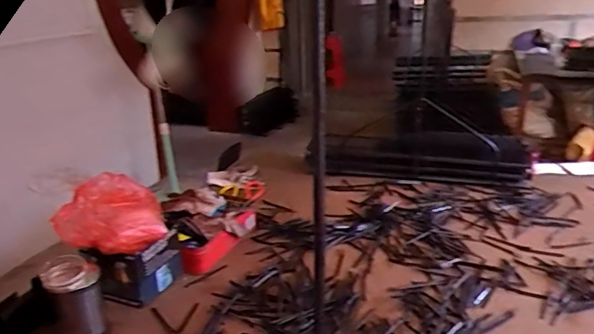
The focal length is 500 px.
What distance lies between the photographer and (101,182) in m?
0.845

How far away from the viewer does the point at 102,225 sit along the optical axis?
33.01 inches

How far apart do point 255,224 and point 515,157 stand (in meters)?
0.729

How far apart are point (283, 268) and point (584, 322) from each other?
0.533 metres

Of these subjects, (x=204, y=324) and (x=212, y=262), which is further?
(x=212, y=262)

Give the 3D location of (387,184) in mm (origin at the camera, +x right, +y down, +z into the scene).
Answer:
(244, 46, 1364)

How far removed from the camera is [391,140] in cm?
142.2

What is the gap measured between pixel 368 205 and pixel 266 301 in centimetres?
44.9

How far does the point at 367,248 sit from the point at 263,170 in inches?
22.47

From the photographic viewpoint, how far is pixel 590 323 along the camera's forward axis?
843mm

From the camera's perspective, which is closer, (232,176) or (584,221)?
(584,221)

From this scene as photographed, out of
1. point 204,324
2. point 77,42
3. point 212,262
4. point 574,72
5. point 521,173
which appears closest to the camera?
point 204,324

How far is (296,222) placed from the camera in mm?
1162

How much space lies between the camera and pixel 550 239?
1.106 m

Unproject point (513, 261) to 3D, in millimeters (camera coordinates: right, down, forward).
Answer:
(444, 192, 1033)

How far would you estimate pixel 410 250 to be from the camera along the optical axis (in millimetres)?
1043

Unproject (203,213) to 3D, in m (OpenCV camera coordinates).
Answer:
(-0.197, 0.099, 1.063)

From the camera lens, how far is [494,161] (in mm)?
1356

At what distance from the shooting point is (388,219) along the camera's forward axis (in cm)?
115.5

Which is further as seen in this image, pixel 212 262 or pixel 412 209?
pixel 412 209

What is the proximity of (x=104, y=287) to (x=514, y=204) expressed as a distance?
970mm

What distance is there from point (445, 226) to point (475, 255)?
11.3cm

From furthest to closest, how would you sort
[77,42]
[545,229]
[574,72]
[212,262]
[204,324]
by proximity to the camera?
[574,72] > [77,42] > [545,229] > [212,262] > [204,324]
